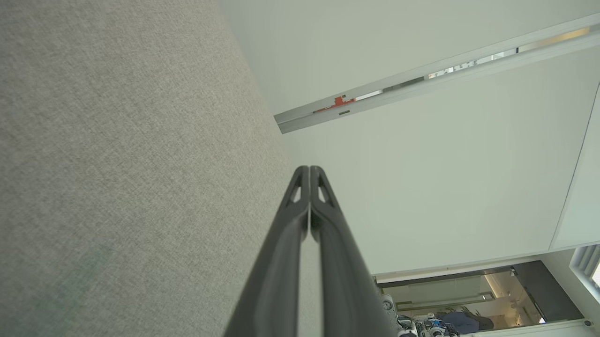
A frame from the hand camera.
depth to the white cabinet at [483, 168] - 819 mm
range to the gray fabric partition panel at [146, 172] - 172 mm
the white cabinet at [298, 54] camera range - 671 mm
